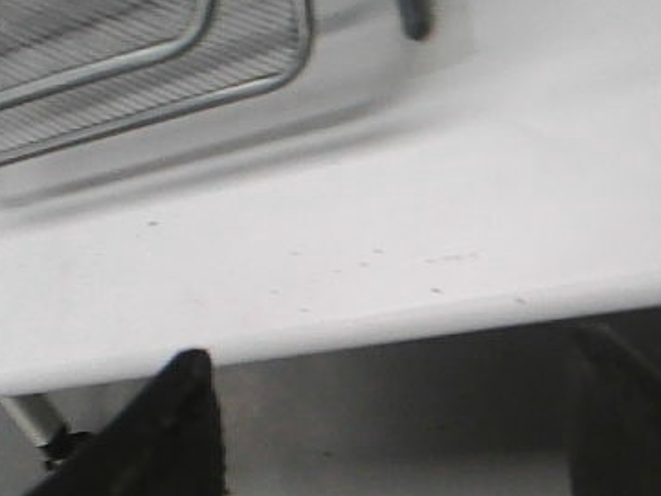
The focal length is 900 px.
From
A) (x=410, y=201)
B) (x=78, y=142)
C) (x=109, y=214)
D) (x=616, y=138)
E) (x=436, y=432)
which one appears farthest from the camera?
(x=436, y=432)

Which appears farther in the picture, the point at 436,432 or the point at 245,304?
the point at 436,432

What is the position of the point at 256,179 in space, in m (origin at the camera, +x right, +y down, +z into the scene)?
(-0.032, -0.030, 0.389)

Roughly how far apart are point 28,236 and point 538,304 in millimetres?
254

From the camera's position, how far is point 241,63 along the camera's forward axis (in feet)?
1.189

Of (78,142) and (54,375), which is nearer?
(78,142)

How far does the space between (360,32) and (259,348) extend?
0.452ft

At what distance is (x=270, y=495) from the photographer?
1.301 metres

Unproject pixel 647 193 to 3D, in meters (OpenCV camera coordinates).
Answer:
(0.109, -0.018, 0.307)

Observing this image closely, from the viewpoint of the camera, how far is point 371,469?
123.2 centimetres

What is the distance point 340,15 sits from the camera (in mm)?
381

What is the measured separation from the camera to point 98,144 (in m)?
0.436

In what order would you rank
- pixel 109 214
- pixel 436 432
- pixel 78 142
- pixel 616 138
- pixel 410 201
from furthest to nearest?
1. pixel 436 432
2. pixel 109 214
3. pixel 78 142
4. pixel 410 201
5. pixel 616 138

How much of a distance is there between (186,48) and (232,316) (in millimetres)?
136

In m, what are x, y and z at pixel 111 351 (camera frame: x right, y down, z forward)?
(-0.096, 0.045, 0.412)

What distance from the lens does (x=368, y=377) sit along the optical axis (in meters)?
1.253

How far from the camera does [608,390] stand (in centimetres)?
9.4

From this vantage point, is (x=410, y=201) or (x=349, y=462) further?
(x=349, y=462)

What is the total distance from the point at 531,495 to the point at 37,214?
2.730 feet

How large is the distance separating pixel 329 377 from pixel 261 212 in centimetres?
91.9

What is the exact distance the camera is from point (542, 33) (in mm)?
334

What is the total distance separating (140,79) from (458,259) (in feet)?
0.544

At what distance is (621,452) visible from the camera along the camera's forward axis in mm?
91
